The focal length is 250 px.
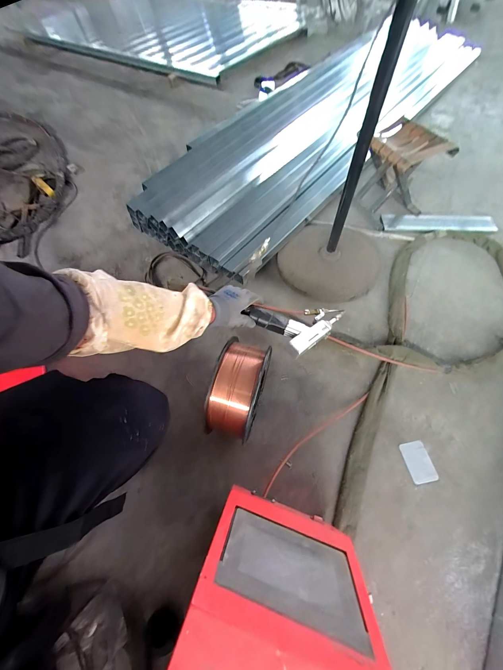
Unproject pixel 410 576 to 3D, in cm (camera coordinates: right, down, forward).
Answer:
(36.6, 55.6, 57.6)

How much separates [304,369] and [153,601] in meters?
0.681

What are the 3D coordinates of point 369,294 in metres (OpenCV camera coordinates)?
(0.447, -0.153, 0.948)

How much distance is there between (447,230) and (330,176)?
592mm

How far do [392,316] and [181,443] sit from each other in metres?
0.821

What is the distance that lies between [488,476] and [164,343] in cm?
90.3

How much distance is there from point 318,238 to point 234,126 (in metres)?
0.876

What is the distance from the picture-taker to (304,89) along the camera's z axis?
1520 mm

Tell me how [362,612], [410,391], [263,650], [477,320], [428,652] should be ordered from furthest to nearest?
1. [477,320]
2. [410,391]
3. [428,652]
4. [362,612]
5. [263,650]

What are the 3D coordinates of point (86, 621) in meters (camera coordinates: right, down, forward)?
(-0.367, 0.638, 0.558)

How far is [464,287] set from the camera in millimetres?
950

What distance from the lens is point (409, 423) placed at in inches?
29.07

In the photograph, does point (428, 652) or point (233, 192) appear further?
point (233, 192)

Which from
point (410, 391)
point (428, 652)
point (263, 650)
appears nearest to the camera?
point (263, 650)

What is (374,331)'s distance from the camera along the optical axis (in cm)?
89.2

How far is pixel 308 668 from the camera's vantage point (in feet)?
0.901

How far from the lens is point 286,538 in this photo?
0.439 metres

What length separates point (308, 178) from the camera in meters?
1.185

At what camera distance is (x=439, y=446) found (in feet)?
2.317

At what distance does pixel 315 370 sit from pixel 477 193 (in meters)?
1.261

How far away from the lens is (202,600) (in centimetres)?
30.5

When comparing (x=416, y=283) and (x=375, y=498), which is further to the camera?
(x=416, y=283)

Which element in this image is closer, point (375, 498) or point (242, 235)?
point (375, 498)
